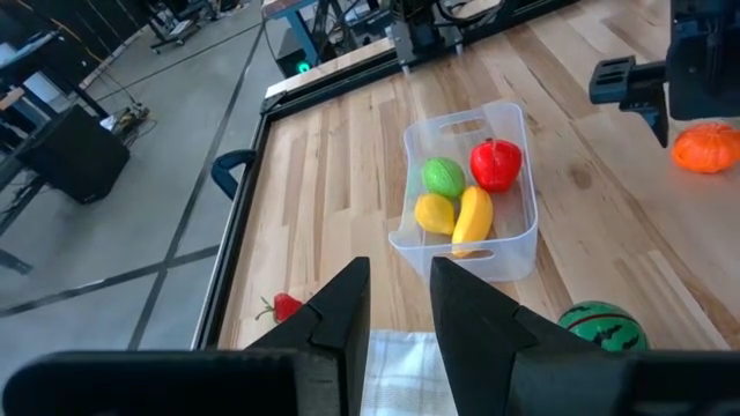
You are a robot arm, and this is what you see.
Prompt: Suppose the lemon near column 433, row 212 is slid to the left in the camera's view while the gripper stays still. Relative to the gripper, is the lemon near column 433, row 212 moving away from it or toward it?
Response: Toward it.

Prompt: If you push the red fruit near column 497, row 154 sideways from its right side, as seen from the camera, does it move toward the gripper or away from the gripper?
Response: Toward the gripper.

